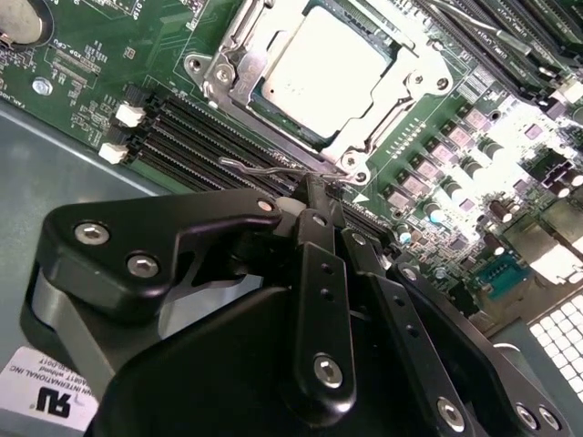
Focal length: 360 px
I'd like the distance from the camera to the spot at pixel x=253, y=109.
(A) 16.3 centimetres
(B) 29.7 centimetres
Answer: (A) 16.3 centimetres
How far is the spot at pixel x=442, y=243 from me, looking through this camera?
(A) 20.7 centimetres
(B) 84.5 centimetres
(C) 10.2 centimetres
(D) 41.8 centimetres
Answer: (A) 20.7 centimetres
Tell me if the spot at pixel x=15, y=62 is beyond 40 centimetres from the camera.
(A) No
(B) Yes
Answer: (A) No
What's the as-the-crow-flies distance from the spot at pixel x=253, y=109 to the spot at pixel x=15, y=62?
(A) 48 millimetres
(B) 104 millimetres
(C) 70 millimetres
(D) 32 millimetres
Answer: (B) 104 millimetres
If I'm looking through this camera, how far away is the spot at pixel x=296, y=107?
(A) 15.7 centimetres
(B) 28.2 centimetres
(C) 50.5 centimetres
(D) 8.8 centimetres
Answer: (A) 15.7 centimetres
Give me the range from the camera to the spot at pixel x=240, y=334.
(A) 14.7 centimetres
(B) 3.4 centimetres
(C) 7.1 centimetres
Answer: (C) 7.1 centimetres
